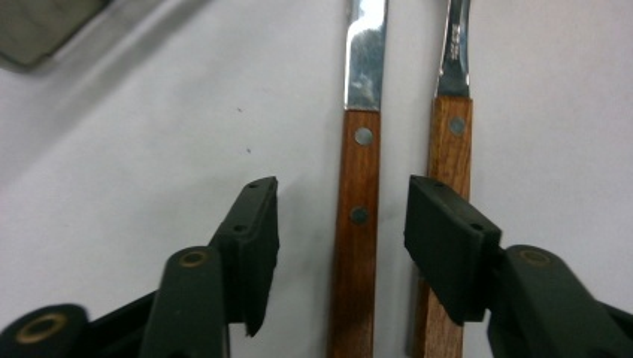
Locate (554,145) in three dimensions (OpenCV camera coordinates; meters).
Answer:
(0.092, -0.013, 0.123)

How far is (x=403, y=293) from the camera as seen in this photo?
0.396 feet

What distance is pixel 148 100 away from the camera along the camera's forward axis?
0.119 meters

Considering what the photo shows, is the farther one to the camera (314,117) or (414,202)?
(314,117)

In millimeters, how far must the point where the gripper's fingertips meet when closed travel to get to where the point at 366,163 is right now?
15

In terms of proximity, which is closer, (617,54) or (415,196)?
(415,196)

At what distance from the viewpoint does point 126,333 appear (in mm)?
60

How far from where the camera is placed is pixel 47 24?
0.106m

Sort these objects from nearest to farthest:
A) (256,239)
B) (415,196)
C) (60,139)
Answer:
(256,239) < (415,196) < (60,139)

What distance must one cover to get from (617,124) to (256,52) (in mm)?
141

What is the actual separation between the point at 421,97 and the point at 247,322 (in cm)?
9.8

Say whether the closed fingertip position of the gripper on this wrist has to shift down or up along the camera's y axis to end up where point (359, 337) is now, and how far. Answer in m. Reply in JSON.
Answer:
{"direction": "down", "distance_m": 0.048}

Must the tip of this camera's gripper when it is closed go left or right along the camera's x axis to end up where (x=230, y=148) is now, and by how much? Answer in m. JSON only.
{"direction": "left", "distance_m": 0.041}

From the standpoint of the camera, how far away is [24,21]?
0.328ft

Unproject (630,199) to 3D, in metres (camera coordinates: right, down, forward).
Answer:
(0.121, 0.008, 0.124)

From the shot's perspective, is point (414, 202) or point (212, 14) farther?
point (212, 14)

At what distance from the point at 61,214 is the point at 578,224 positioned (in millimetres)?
194

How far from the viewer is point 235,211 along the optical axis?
0.259 ft

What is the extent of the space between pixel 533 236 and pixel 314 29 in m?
0.115

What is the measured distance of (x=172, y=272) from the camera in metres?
0.060

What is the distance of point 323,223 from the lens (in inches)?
4.74

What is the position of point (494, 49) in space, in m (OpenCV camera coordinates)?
(0.068, -0.050, 0.123)

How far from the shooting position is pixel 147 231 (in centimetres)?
11.8

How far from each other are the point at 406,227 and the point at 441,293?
33mm

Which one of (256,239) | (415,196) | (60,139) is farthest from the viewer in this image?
(60,139)

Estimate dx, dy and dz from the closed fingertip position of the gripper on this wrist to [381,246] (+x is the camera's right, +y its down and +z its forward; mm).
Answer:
(15, 18, 7)

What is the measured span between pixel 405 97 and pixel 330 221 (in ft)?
0.178
